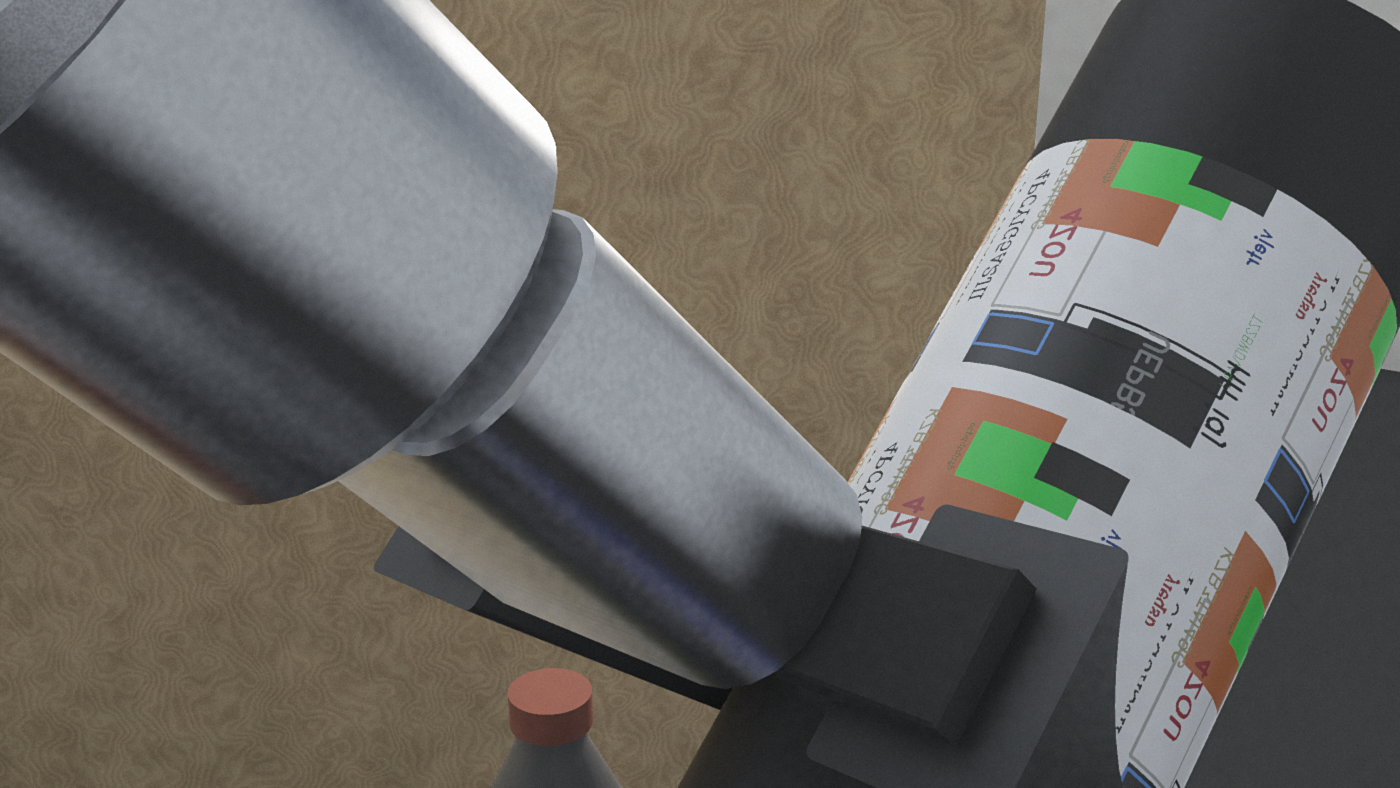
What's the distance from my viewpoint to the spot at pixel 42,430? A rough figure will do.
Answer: Depth: 0.97 meters.
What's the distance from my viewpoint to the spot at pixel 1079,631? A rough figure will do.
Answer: Depth: 0.21 meters.
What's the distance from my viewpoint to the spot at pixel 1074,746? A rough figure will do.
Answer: Depth: 0.23 meters.
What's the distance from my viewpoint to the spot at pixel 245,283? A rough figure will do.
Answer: Depth: 0.17 meters.
